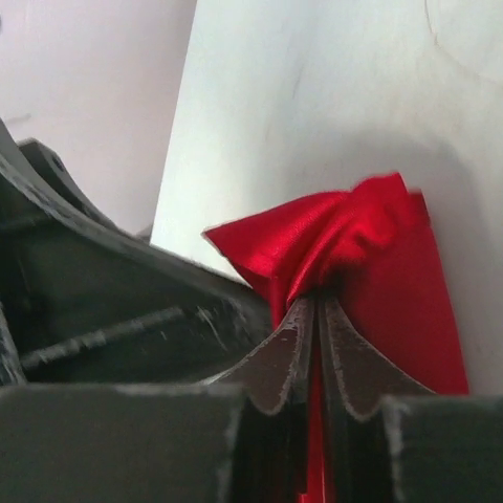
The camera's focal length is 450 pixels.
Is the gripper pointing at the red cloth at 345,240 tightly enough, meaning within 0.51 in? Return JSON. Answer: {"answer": false}
